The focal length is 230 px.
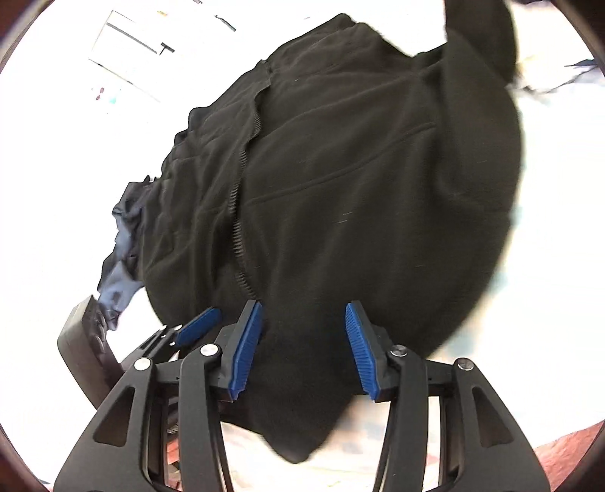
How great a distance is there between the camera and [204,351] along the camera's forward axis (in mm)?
77

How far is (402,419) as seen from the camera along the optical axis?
0.048 metres

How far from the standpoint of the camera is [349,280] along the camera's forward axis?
0.532 feet

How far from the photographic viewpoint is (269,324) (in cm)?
18.8

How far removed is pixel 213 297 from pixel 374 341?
0.210m

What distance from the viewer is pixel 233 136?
346 mm

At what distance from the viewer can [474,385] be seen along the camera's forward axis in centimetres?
5.4

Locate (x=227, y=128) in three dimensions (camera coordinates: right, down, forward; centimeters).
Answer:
(-14.5, -22.9, 37.9)

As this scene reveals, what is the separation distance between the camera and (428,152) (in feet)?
0.490

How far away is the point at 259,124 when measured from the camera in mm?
306

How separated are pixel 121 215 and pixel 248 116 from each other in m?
0.470

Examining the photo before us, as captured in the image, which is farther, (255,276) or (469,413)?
(255,276)

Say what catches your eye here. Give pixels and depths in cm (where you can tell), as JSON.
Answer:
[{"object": "dark blue garment", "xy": [121, 265], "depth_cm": 45.4}, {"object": "white door", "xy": [128, 41]}]

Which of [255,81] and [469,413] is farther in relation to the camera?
[255,81]

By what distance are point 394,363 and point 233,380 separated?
57mm

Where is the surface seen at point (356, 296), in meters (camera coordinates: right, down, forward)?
(0.036, 0.032, 0.157)

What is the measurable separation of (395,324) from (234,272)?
0.556 feet
